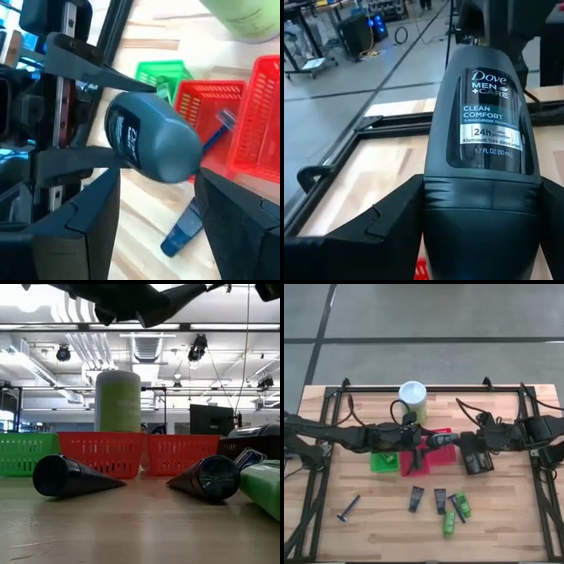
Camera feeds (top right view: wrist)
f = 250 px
**Tell me how far it is between the surface at <529, 239> and the surface at <345, 96>.**
about 352.3 cm

**Could you figure out which of the surface at <311, 89> and the dark grey oval bottle at pixel <484, 116> is farther away?**
the surface at <311, 89>

**How big is the depth gap between the surface at <317, 123> and the surface at <390, 228>?**
about 287.4 cm

**Work out how far the surface at <529, 239> is from the camera's viewpoint.**
about 7.8 cm

**What is the distance between the camera and the surface at <541, 113>?**
about 52.4 cm

